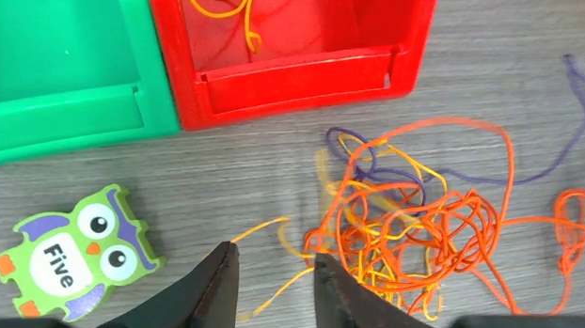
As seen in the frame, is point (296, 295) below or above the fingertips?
below
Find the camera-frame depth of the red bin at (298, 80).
around 19.2 centimeters
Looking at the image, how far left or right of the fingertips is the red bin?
1.1 centimeters to the right
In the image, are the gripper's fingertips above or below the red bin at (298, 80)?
below
